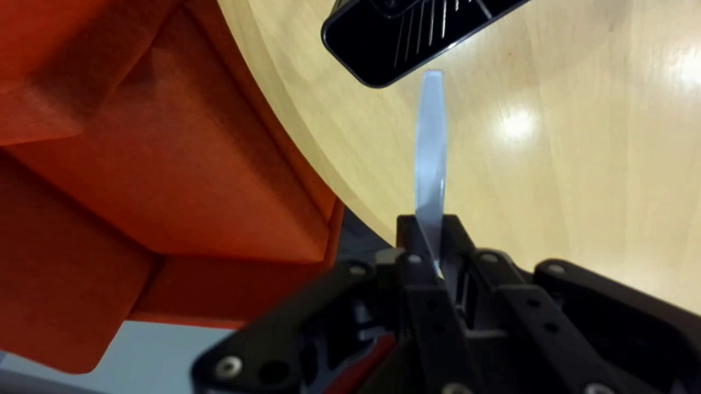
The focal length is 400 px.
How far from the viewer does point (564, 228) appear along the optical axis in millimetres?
602

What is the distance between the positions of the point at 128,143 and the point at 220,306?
1.755 ft

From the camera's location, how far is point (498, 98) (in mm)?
423

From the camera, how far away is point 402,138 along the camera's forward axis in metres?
0.489

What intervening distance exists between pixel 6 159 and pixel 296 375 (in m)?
1.067

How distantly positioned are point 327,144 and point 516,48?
0.799 ft

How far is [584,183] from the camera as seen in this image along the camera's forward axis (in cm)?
51.4

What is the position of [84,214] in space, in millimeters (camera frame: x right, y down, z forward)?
(-686, 41, 1022)

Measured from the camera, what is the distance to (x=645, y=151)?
459 mm

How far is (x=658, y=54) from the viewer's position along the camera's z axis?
0.365 metres

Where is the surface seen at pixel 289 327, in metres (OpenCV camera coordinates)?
(-0.015, 0.031, 0.096)

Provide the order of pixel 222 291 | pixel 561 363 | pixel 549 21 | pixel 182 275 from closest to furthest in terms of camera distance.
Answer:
pixel 561 363, pixel 549 21, pixel 222 291, pixel 182 275

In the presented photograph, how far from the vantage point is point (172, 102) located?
24.82 inches

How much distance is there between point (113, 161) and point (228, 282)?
0.463 m

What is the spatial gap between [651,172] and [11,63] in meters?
0.738

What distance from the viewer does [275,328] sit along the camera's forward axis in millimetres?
95

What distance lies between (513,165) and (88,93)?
0.514 meters

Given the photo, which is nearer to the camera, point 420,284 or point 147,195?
point 420,284

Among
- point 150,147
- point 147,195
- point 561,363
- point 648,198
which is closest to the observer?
point 561,363

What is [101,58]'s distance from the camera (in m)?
0.482

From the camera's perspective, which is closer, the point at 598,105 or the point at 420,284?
the point at 420,284

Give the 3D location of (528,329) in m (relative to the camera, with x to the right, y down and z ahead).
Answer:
(0.038, 0.029, 0.088)
